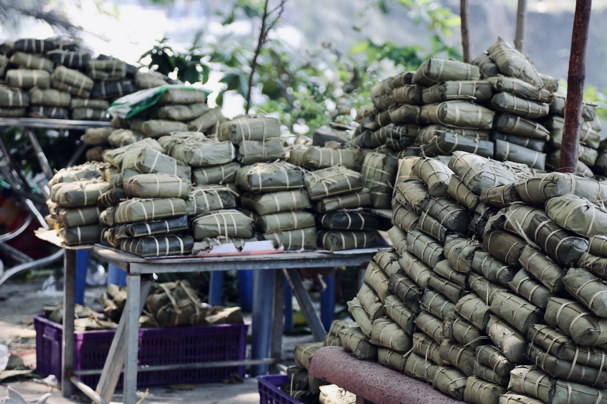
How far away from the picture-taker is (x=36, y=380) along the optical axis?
5785 mm

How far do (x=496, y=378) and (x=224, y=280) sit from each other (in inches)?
234

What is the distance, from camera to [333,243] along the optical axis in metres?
5.03

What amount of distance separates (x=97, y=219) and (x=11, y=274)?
3607 millimetres

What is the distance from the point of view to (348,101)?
32.2ft

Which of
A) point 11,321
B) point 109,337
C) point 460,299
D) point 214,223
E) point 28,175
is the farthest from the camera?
point 28,175

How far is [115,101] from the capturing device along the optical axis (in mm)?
6436

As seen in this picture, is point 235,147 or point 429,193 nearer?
point 429,193

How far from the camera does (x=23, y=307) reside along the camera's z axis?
316 inches

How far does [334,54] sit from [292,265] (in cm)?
603

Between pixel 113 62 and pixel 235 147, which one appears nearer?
pixel 235 147

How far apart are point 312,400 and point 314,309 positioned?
3.41 feet

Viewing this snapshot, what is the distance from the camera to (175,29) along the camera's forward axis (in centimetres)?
2927

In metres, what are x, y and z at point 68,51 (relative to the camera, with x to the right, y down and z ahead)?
(-2.29, -1.47, 7.81)

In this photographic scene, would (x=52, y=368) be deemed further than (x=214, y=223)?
Yes

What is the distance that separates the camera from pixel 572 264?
303 cm

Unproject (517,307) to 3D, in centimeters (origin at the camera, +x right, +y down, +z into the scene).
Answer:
(85, 41, 313)

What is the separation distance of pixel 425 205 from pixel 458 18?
7.22 m

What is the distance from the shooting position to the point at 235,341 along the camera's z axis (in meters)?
5.95

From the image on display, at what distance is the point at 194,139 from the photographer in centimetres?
519

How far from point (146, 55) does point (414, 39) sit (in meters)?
15.4

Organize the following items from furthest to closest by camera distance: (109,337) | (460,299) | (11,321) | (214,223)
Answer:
1. (11,321)
2. (109,337)
3. (214,223)
4. (460,299)

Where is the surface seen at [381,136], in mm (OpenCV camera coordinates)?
(520, -436, 5329)
